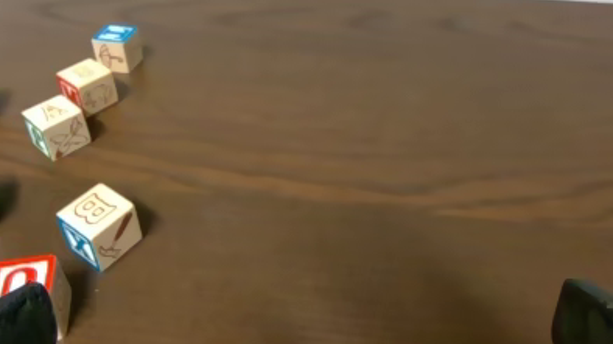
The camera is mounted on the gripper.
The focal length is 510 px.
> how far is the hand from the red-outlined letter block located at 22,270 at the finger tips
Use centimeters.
about 20.0 cm
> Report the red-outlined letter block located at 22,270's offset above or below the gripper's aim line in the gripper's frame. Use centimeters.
down: 8.6 cm
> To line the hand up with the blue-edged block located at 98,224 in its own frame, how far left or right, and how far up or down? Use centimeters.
left: 10.4 cm, down: 7.9 cm
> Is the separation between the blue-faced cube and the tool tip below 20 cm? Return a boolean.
false
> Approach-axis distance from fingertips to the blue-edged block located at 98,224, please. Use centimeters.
about 15.0 cm
